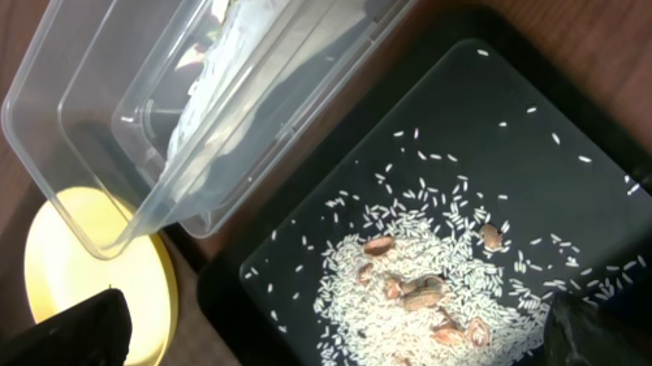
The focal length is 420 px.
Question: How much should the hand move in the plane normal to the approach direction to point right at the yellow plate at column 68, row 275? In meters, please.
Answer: left by 0.259 meters / down by 0.189 meters

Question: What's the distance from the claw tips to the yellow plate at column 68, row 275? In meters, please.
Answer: 0.411 meters

